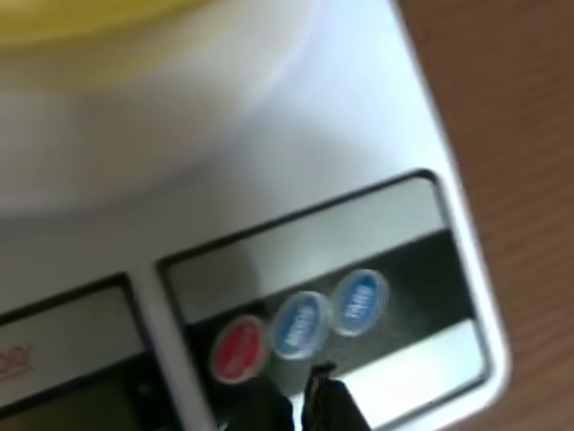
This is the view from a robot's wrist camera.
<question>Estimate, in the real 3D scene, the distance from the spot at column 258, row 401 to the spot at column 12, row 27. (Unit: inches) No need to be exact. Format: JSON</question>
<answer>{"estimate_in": 3}</answer>
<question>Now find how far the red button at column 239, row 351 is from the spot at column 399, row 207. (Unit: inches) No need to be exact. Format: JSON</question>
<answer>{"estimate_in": 2}</answer>
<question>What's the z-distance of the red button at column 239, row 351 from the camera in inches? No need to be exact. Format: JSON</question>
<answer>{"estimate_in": 5}</answer>
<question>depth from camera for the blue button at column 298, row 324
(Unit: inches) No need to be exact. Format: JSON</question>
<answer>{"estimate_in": 5}</answer>
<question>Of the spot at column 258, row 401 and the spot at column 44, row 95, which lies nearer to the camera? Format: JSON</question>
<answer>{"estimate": "spot at column 258, row 401"}</answer>
